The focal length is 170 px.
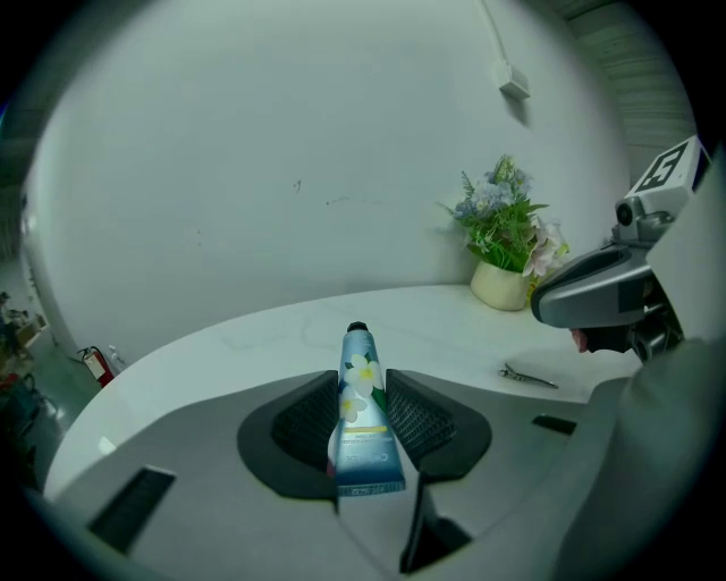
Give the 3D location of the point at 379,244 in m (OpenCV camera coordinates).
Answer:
(0.034, -0.094, 0.352)

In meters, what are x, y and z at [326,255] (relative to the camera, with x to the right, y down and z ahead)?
(-0.078, -0.071, 0.351)

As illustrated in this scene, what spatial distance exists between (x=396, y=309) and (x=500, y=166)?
32.5cm

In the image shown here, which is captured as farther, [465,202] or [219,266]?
[219,266]

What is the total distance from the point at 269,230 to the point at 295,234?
0.188ft

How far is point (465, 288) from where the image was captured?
1.248ft

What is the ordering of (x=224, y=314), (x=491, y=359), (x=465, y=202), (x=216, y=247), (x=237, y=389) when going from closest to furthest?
(x=237, y=389) → (x=491, y=359) → (x=465, y=202) → (x=216, y=247) → (x=224, y=314)

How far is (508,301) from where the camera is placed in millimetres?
272

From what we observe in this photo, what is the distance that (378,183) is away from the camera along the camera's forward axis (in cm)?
30.6

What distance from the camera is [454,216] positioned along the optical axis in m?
0.304

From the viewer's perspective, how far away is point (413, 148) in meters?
0.282

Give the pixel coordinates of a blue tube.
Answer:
(360,427)

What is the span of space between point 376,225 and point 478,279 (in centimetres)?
24.8

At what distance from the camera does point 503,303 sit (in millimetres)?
278

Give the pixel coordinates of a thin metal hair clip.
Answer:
[528, 376]

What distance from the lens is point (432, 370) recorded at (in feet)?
0.574

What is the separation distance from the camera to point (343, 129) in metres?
0.259

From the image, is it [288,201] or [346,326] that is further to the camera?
[288,201]

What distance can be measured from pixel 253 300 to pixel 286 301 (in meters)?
0.086
